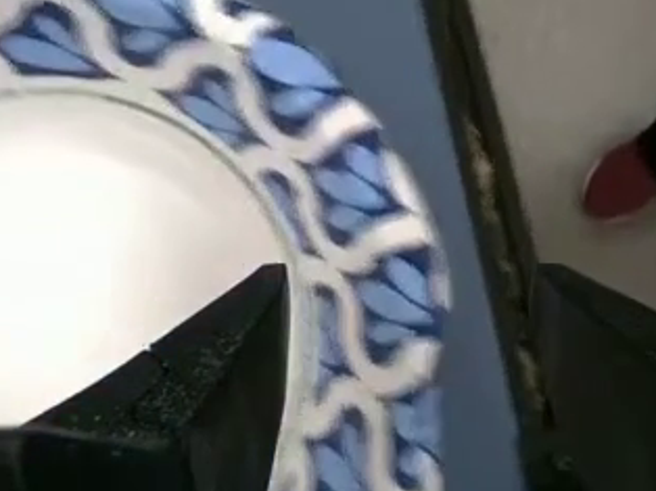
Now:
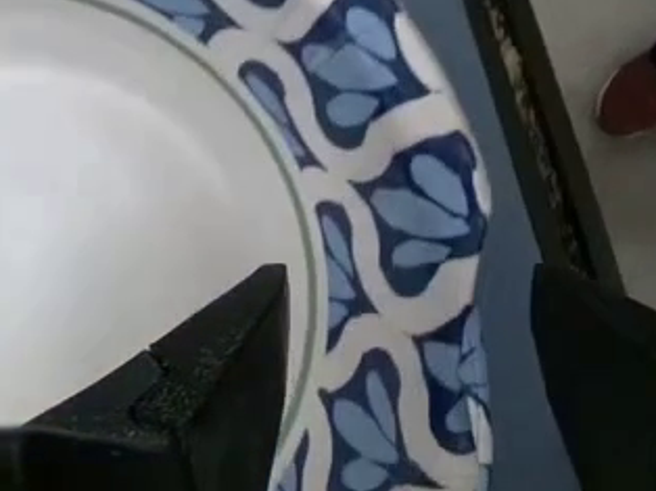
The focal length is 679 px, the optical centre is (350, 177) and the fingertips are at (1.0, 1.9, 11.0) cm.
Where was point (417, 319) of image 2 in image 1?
[387, 384]
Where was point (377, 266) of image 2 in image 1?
[357, 338]
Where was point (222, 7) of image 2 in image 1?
[253, 129]
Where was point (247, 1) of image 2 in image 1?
[274, 128]
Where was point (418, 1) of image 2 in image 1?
[399, 125]
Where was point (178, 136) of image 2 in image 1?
[203, 216]
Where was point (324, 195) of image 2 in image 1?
[320, 278]
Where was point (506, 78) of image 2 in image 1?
[476, 185]
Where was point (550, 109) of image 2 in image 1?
[511, 213]
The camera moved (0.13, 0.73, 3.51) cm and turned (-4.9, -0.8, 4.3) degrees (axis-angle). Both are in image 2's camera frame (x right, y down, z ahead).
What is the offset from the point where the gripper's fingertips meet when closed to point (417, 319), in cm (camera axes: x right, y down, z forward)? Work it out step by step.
Match in image 1: (387, 384)
Lens distortion: small
With the camera's turn undone = (387, 384) rotated by (4.9, 0.8, -4.3) degrees = (409, 319)
Parallax in x = 409 - 417 = -8 px, too small to triangulate
Estimated depth ≈ 11.2 cm
Right of the camera = (x - centre x) · depth / focal length = (417 - 350) · 11.2 / 679 = 1.1 cm
Down from the camera = (y - centre y) · depth / focal length = (319 - 177) · 11.2 / 679 = 2.3 cm
From the fingertips = (right, down, depth) - fingertips = (1.1, 2.3, 11.2) - (1.0, 1.9, 11.0) = (0.1, 0.4, 0.2) cm
Between the fingers? yes
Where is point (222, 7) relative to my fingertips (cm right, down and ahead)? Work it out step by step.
Match in image 1: (253, 129)
Lens distortion: small
With the camera's turn undone = (253, 129) rotated by (4.9, 0.8, -4.3) degrees = (256, 77)
Parallax in y = 77 - 7 = 70 px
Pixels from centre = 77 - 177 = -100 px
Depth = (focal length · move down - pixels from centre · move ahead) / parallax = (679 · 0.73 - (-100) · 3.51) / 70 = (495.67 - (-351)) / 70 = 846.67 / 70 = 12.1 cm
Right of the camera = (x - centre x) · depth / focal length = (222 - 350) · 12.1 / 679 = -2.3 cm
Down from the camera = (y - centre y) · depth / focal length = (7 - 177) · 12.1 / 679 = -3.0 cm
From the fingertips = (right, down, depth) - fingertips = (-2.3, -3.0, 12.1) - (1.0, 1.9, 11.0) = (-3.3, -4.9, 1.1) cm
Between the fingers? no
